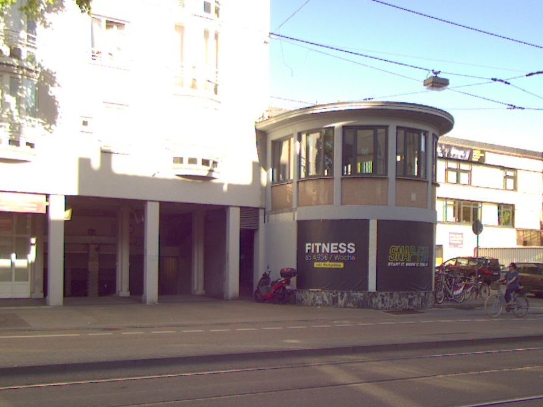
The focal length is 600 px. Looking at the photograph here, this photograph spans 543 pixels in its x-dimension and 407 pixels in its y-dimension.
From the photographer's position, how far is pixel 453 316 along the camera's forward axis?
17.3 meters

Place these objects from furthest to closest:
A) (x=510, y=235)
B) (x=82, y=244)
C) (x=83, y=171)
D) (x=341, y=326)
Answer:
(x=510, y=235)
(x=82, y=244)
(x=83, y=171)
(x=341, y=326)

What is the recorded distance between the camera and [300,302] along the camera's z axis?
20369 millimetres

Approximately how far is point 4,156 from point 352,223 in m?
11.4

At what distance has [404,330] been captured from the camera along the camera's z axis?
12.6m

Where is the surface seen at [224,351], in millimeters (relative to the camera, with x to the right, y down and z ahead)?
(-745, 2276, 9369)

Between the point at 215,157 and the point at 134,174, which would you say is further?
the point at 215,157

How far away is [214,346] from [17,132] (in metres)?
12.2

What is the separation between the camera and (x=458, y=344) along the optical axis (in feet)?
37.4

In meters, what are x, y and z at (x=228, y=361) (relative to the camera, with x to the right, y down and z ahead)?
(-0.65, 2.31, 8.94)

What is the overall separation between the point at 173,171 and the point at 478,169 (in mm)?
36278

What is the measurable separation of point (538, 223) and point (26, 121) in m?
47.8

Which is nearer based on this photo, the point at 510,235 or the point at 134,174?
the point at 134,174

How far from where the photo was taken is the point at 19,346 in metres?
9.57

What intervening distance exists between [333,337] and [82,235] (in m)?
18.3

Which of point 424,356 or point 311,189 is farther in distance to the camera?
point 311,189

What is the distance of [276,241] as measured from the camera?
2256 centimetres

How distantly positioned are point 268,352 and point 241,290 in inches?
587

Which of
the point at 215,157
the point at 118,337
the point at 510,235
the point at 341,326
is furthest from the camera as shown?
the point at 510,235

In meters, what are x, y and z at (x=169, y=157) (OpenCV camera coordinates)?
(-3.68, -1.57, 21.52)

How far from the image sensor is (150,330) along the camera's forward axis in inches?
498

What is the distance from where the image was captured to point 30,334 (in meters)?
11.7

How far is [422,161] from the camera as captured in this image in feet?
71.1
